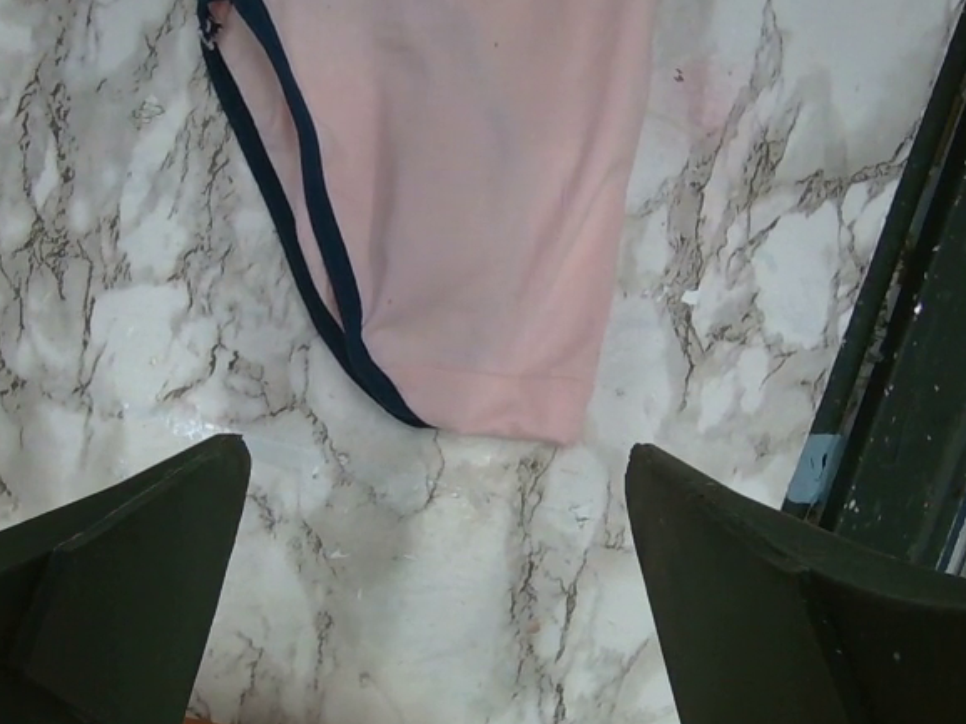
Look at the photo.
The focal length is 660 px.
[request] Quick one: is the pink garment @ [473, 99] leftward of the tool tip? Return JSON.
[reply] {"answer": false}
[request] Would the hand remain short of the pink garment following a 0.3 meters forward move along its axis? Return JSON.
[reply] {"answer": false}
